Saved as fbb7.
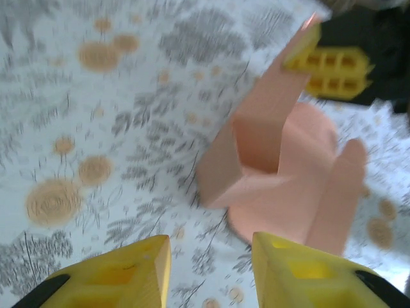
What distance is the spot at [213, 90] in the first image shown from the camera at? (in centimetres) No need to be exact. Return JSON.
{"estimate_cm": 32}
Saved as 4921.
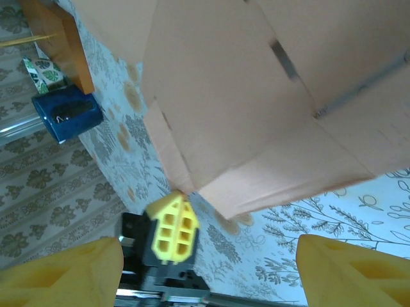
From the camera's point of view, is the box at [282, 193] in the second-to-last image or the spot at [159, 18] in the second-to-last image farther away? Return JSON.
{"estimate": "spot at [159, 18] in the second-to-last image"}
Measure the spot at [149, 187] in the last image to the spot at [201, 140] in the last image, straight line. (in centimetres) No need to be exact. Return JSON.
{"estimate_cm": 28}
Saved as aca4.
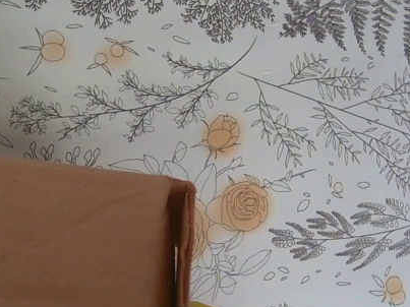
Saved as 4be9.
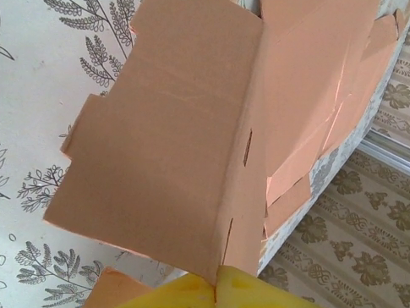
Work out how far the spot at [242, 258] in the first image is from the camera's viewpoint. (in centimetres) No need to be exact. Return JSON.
{"estimate_cm": 24}
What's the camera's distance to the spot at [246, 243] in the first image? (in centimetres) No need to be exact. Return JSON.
{"estimate_cm": 25}
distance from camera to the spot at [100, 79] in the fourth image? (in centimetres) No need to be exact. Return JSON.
{"estimate_cm": 14}
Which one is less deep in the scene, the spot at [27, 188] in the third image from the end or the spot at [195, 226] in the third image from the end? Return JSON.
{"estimate": "spot at [195, 226] in the third image from the end"}
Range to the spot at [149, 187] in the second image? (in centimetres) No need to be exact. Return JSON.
{"estimate_cm": 46}
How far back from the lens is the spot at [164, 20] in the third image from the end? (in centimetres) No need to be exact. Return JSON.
{"estimate_cm": 19}
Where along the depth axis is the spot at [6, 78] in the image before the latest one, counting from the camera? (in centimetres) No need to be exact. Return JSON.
{"estimate_cm": 18}
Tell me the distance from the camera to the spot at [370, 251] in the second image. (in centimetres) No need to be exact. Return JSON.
{"estimate_cm": 7}
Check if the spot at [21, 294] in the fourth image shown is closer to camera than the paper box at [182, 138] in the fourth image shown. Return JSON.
{"estimate": false}
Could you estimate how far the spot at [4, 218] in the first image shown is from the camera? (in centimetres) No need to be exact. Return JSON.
{"estimate_cm": 20}
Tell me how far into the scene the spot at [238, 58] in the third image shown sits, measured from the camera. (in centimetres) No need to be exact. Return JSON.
{"estimate_cm": 21}
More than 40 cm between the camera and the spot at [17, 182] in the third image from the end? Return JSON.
{"estimate": true}
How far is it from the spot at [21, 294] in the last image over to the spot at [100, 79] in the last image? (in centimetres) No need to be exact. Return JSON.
{"estimate_cm": 12}
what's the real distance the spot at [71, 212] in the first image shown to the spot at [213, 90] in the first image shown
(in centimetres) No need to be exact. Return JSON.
{"estimate_cm": 21}
